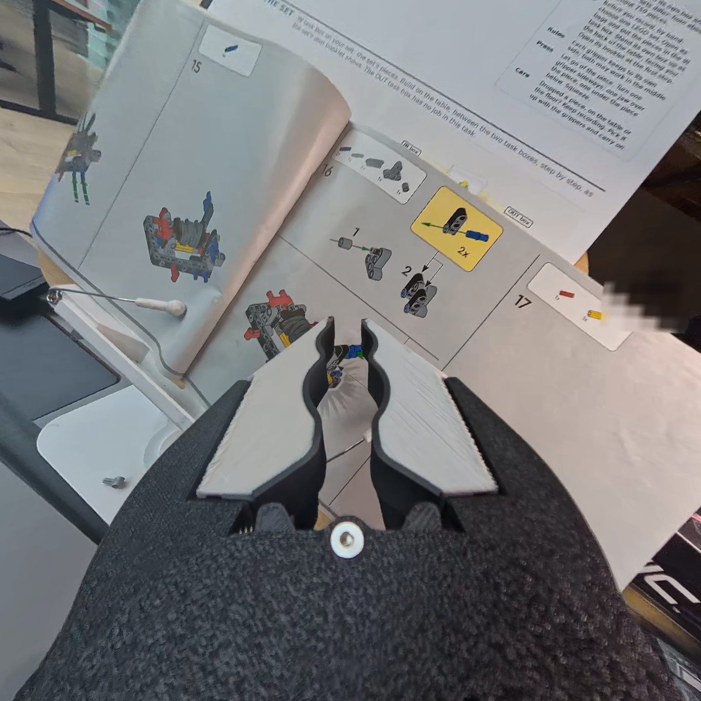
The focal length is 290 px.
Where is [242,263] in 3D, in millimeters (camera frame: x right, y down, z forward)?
(-63, -51, 172)

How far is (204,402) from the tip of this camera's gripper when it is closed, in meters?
0.108

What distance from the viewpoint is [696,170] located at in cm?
310.2

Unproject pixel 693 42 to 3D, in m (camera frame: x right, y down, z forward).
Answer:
(0.179, -0.160, 0.153)

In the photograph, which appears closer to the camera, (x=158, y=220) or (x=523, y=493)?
(x=523, y=493)

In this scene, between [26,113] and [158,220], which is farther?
[26,113]

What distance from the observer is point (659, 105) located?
0.500ft

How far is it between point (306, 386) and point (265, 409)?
0.049ft

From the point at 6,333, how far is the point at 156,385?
0.301 metres

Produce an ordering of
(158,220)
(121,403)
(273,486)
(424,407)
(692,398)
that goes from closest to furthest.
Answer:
1. (273,486)
2. (424,407)
3. (692,398)
4. (158,220)
5. (121,403)

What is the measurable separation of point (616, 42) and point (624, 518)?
9.77 inches

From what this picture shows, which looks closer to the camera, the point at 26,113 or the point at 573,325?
the point at 573,325

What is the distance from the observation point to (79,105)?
2.734 meters

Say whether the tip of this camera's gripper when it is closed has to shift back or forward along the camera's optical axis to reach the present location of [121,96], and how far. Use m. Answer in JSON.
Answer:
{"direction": "forward", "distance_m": 0.049}

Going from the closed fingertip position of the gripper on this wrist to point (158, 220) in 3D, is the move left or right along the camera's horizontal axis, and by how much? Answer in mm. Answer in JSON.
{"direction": "left", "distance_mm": 125}

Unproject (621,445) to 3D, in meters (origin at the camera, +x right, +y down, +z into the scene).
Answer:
(0.137, 0.048, 0.148)

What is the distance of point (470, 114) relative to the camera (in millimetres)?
164

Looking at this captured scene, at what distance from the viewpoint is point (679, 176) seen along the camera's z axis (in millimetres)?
3286

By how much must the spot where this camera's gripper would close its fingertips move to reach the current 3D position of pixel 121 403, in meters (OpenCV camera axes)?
(-0.254, 0.073, 0.173)

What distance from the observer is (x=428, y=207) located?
158mm

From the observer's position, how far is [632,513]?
145 millimetres

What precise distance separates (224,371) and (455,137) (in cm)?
19.1

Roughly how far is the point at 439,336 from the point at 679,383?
0.118m

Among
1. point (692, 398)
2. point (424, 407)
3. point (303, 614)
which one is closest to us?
point (303, 614)

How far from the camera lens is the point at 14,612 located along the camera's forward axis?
199 mm

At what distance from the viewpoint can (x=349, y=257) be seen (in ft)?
0.541

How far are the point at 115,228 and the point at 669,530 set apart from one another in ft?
1.186
